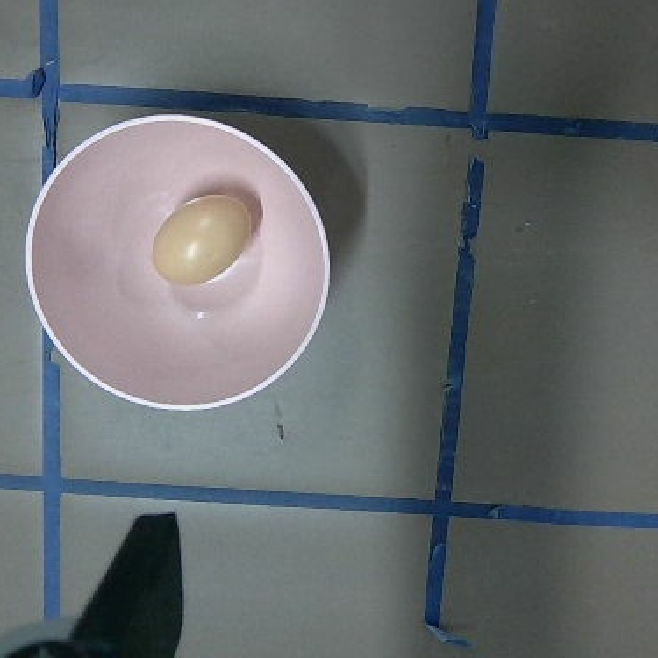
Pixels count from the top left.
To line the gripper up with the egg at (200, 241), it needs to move 0.097 meters left.
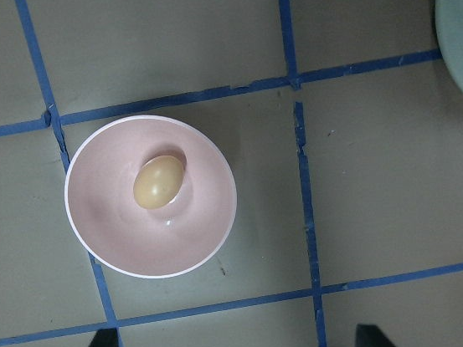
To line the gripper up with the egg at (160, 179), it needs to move 0.055 meters left.
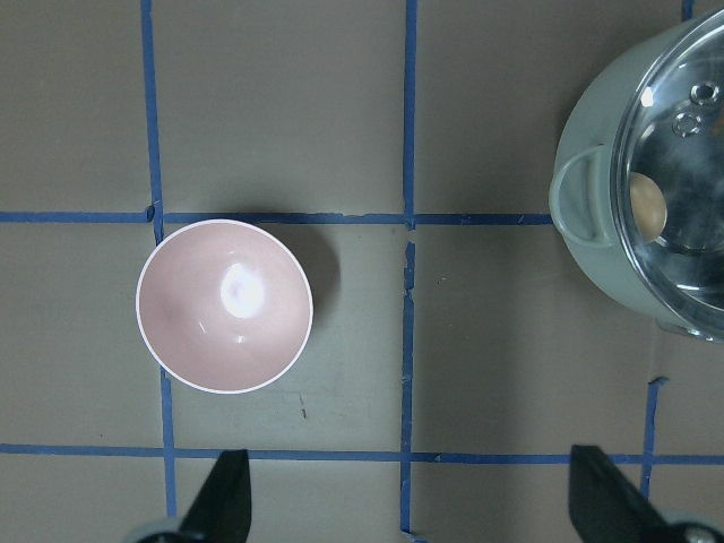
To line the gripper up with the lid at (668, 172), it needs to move 0.244 meters right.
